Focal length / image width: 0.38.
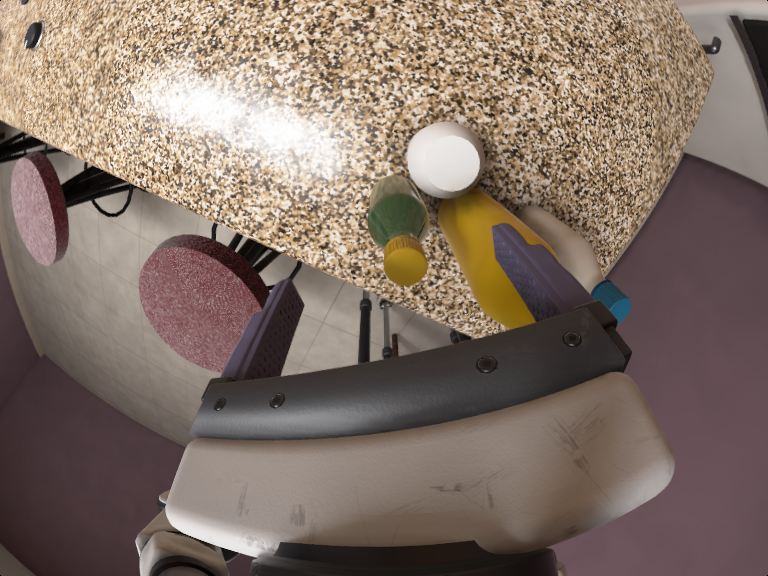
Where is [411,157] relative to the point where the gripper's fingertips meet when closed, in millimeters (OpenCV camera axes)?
(25, -129, 134)

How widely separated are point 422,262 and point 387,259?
1.00 inches

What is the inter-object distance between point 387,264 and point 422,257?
2.6 centimetres

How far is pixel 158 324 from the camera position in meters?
0.694

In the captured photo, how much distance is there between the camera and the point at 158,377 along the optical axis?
6.900 feet

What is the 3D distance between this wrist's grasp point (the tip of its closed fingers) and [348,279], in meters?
0.301

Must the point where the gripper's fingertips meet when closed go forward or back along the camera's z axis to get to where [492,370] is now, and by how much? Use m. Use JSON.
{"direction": "back", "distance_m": 0.097}

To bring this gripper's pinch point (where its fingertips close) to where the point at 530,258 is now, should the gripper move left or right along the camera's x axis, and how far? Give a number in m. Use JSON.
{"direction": "right", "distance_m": 0.054}

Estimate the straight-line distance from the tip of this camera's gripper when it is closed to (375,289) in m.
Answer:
0.305

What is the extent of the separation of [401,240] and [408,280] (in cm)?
3.0

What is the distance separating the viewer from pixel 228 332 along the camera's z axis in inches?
27.71

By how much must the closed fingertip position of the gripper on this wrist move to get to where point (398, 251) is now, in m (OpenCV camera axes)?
(0.006, -0.015, 0.049)

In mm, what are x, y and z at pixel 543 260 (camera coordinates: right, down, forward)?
(62, -11, 100)

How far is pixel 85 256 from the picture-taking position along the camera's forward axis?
54.78 inches

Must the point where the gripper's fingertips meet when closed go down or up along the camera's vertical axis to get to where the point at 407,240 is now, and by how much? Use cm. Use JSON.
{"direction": "up", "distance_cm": 2.4}

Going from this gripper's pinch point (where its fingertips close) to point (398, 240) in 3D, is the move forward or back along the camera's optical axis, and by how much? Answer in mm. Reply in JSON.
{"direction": "forward", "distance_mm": 60}

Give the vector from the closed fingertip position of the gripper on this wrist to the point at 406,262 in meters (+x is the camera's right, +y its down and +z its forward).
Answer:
(0.012, -0.007, 0.054)

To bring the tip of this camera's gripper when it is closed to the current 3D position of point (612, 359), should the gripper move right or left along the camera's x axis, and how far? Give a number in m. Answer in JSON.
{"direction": "right", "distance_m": 0.043}

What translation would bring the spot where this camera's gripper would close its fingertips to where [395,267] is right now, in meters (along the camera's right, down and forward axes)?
(0.004, -0.004, 0.056)

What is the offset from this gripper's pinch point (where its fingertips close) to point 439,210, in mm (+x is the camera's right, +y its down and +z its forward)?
(71, -93, 223)
